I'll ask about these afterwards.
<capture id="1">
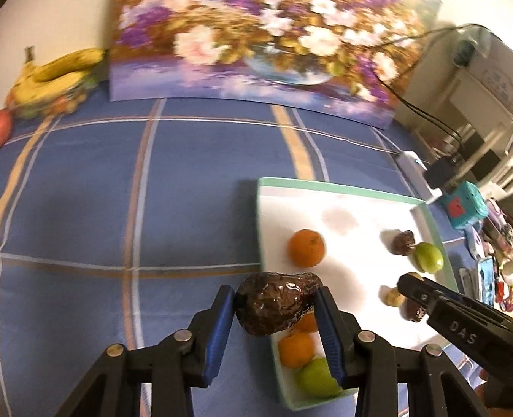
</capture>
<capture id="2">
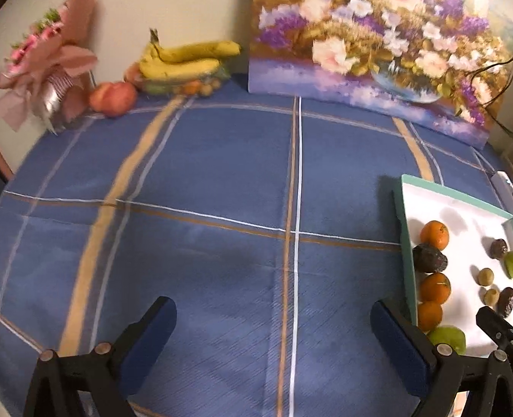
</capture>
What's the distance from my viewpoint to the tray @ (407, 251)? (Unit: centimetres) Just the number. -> 20.3
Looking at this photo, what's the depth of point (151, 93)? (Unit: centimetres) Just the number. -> 40.6
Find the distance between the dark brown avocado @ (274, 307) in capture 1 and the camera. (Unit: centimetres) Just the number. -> 9.9
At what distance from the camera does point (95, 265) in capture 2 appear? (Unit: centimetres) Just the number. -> 21.0
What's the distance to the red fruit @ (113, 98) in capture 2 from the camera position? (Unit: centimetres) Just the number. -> 34.9
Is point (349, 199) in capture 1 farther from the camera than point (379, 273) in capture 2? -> yep
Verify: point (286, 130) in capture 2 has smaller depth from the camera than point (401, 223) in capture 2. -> nope
